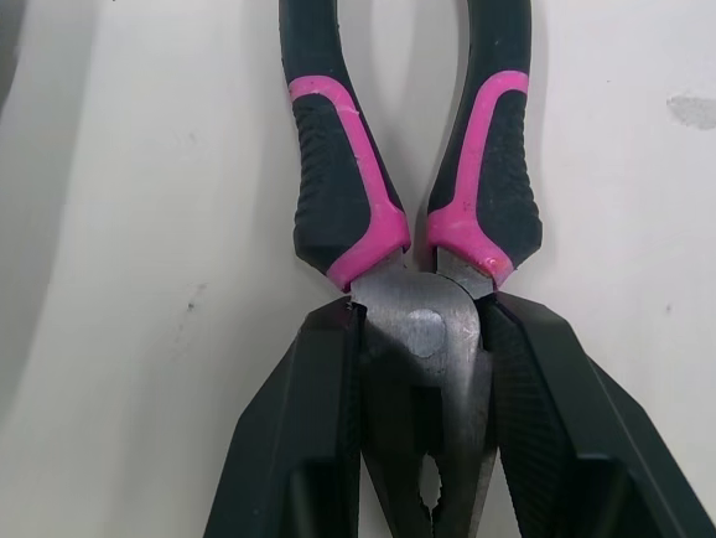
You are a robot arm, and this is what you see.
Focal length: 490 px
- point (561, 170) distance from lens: 4 inches
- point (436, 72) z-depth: 4 inches
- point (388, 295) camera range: 3 inches
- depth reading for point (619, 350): 4 inches
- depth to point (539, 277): 4 inches
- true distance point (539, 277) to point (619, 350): 1 inch
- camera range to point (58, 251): 4 inches
